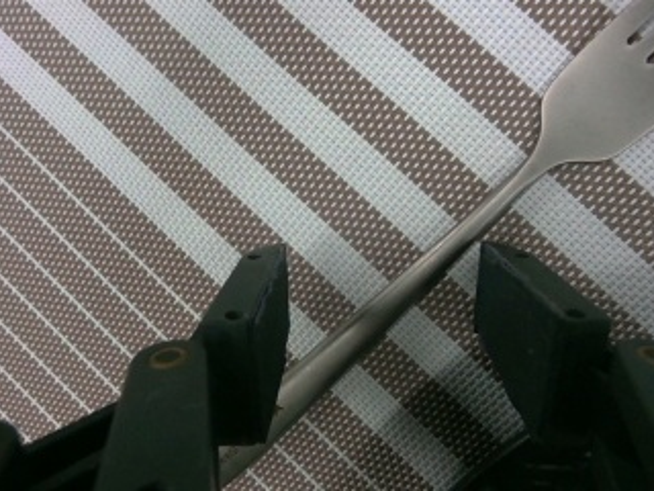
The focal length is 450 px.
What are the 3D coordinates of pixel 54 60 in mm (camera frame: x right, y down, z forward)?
(-80, -55, 134)

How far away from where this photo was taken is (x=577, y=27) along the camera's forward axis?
0.326ft

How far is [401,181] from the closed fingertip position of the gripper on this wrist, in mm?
25

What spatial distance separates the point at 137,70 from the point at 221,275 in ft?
0.21

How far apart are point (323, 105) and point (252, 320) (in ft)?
0.22

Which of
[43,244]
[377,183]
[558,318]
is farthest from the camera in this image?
[43,244]

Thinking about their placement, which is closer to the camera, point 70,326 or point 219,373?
point 219,373

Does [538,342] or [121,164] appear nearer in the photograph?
[538,342]

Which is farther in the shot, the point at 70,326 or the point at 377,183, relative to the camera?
the point at 70,326

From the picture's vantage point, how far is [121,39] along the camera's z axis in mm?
128

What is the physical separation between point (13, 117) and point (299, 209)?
0.10 metres

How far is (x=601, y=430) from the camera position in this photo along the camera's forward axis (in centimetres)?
6.4

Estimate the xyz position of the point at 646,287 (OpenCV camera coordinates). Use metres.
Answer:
(0.076, 0.010, 0.102)

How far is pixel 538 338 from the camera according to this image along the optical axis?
0.07 m

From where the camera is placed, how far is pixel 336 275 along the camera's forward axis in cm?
12.0

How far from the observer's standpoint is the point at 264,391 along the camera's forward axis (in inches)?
2.94

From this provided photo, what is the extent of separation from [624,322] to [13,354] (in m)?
0.18

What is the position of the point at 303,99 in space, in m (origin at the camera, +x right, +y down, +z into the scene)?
(-0.006, -0.039, 0.117)

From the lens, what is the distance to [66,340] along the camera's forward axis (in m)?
0.14

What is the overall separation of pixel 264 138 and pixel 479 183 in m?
0.06

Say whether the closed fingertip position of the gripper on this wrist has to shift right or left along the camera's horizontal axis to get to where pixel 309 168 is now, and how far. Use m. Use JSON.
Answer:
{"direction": "left", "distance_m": 0.019}

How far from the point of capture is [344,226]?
4.66 inches

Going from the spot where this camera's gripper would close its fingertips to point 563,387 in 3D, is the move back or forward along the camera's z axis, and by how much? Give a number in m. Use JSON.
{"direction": "back", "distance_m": 0.046}

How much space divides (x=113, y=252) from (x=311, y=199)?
0.06 meters

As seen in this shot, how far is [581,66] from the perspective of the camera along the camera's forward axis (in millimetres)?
99

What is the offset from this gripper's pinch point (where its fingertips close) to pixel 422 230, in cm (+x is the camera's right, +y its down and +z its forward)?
(1.0, -1.2, 0.1)

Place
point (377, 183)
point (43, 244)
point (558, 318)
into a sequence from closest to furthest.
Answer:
point (558, 318) < point (377, 183) < point (43, 244)
